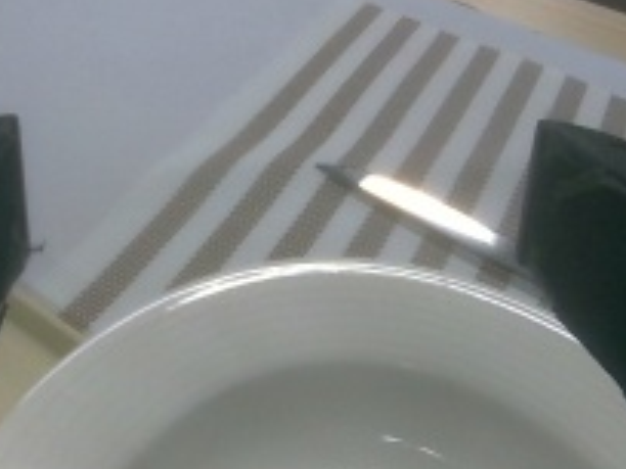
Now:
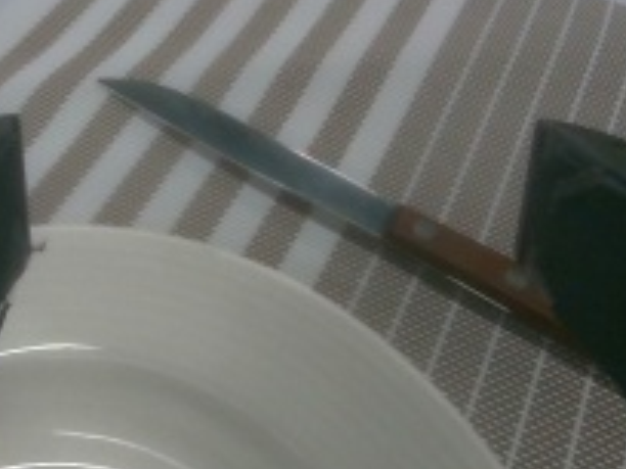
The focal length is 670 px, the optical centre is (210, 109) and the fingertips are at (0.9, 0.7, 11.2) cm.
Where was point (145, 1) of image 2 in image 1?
[340, 107]
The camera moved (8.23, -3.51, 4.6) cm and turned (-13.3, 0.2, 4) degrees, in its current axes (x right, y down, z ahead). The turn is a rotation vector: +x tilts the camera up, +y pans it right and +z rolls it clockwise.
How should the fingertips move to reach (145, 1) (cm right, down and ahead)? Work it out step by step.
In image 1: (340, 107)
Lens distortion: small
With the camera's turn undone = (340, 107) rotated by (13.3, -0.2, -4) degrees = (335, -61)
Parallax in x = 335 - 145 = 190 px
Pixels from centre = 335 - 210 = 125 px
Depth = (focal length * move right - pixels from centre * move ahead) / parallax = (670 * 8.23 - 125 * 4.6) / 190 = (5514.1 - 575) / 190 = 4939.1 / 190 = 26.0 cm
Right of the camera = (x - centre x) * depth / focal length = (145 - 210) * 26.0 / 670 = -2.5 cm
Down from the camera = (y - centre y) * depth / focal length = (1 - 109) * 26.0 / 670 = -4.2 cm
From the fingertips = (right, down, depth) - fingertips = (-2.5, -4.2, 26.0) - (0.9, 0.7, 11.2) = (-3.4, -4.9, 14.8) cm
Is that point where the fingertips would close? no
